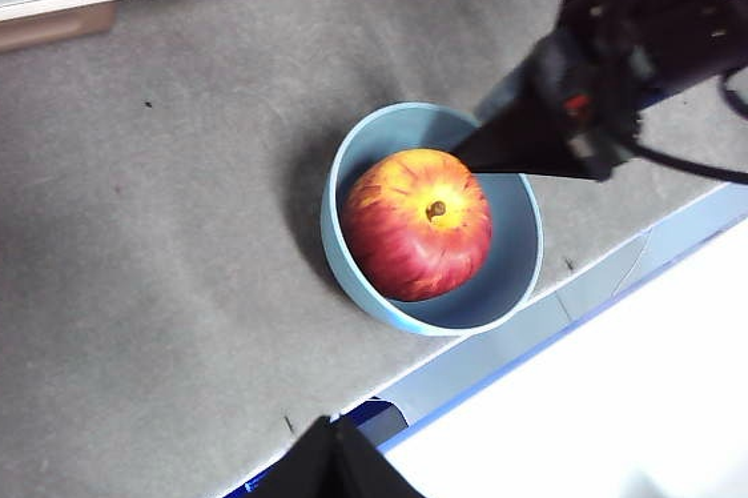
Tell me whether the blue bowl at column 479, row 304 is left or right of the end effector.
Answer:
right
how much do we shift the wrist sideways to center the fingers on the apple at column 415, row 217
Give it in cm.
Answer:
right 3.7 centimeters
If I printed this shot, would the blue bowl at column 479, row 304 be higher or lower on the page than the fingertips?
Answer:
higher
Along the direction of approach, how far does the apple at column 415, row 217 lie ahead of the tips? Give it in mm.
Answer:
about 170 millimeters
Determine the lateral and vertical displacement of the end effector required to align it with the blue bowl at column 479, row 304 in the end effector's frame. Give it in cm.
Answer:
right 7.5 centimeters, then down 3.5 centimeters
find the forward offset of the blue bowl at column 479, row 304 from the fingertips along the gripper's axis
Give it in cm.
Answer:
about 18.9 centimeters
